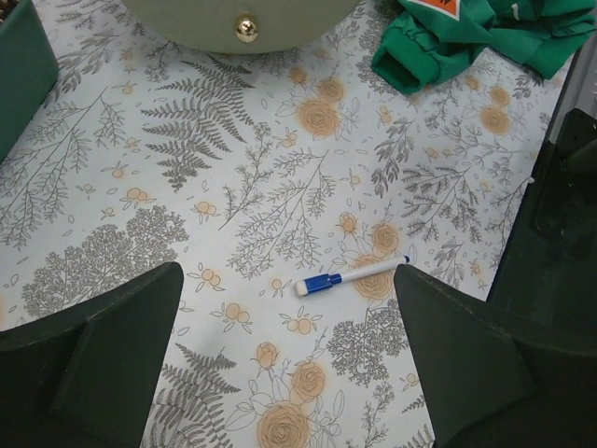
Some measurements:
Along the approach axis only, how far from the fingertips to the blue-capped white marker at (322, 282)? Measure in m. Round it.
roughly 0.08 m
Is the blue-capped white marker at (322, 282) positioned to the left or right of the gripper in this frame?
right
